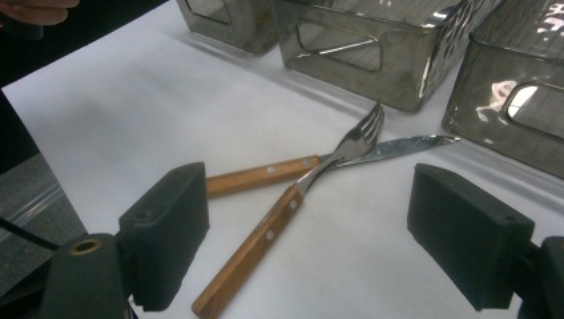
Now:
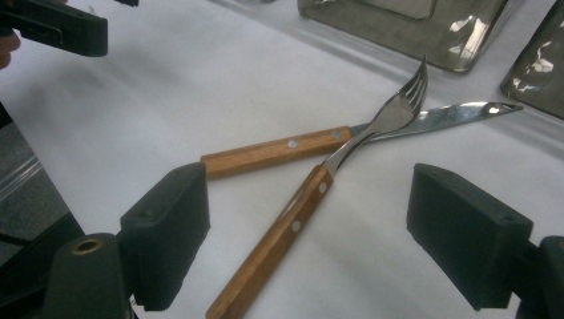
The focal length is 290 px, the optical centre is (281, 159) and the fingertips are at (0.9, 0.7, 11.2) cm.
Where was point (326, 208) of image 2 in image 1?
[297, 221]
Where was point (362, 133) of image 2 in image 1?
[327, 160]
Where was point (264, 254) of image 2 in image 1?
[241, 257]
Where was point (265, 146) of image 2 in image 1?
[248, 172]
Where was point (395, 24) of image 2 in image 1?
[359, 74]
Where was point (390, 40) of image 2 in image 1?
[355, 86]
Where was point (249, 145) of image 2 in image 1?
[235, 171]
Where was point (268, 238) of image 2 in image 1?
[246, 244]
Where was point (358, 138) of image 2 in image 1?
[323, 165]
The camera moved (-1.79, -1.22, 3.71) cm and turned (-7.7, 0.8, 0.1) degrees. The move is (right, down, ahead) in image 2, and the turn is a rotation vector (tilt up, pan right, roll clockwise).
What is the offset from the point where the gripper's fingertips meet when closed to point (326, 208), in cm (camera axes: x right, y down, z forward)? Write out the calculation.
Same point in image 1: (297, 221)
Lens distortion: small
With the camera's turn undone = (297, 221) rotated by (7.7, -0.8, -0.1) degrees = (293, 181)
Disparity in x = 293 - 326 = -33 px
Pixels from centre = 293 - 281 = 12 px
Depth = (focal length · move right - pixels from centre · move ahead) / disparity = (290 · (-1.79) - 12 · 3.71) / (-33) = (-519.1 - 44.52) / (-33) = -563.62 / (-33) = 17.1 cm
Right of the camera = (x - centre x) · depth / focal length = (326 - 281) · 17.1 / 290 = 2.7 cm
Down from the camera = (y - centre y) · depth / focal length = (208 - 159) · 17.1 / 290 = 2.9 cm
From the fingertips = (right, down, depth) - fingertips = (2.7, 2.9, 17.1) - (0.9, 0.7, 11.2) = (1.8, 2.2, 5.9) cm
If I closed now, would that point be between the fingertips? no
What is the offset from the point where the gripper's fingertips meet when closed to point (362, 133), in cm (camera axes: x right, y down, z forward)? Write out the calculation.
Same point in image 1: (327, 160)
Lens distortion: small
With the camera's turn undone = (327, 160) rotated by (7.7, -0.8, -0.1) degrees = (323, 121)
Disparity in x = 323 - 362 = -39 px
Pixels from centre = 323 - 281 = 42 px
Depth = (focal length · move right - pixels from centre · move ahead) / disparity = (290 · (-1.79) - 42 · 3.71) / (-39) = (-519.1 - 155.82) / (-39) = -674.92 / (-39) = 17.3 cm
Right of the camera = (x - centre x) · depth / focal length = (362 - 281) · 17.3 / 290 = 4.8 cm
Down from the camera = (y - centre y) · depth / focal length = (133 - 159) · 17.3 / 290 = -1.6 cm
From the fingertips = (right, down, depth) - fingertips = (4.8, -1.6, 17.3) - (0.9, 0.7, 11.2) = (3.9, -2.3, 6.1) cm
If I closed now, would that point be between the fingertips? no
